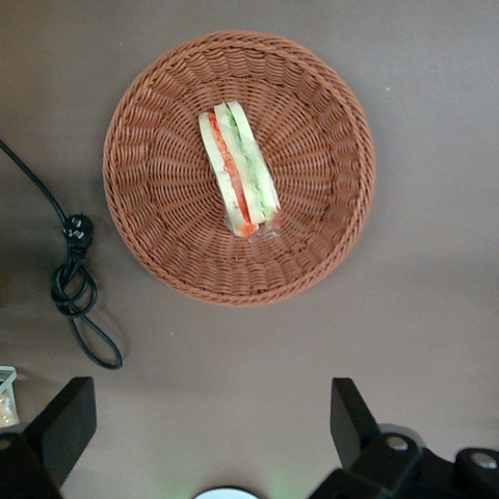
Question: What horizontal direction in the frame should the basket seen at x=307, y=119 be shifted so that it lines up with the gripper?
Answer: left

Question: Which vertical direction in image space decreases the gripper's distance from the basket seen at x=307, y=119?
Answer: up

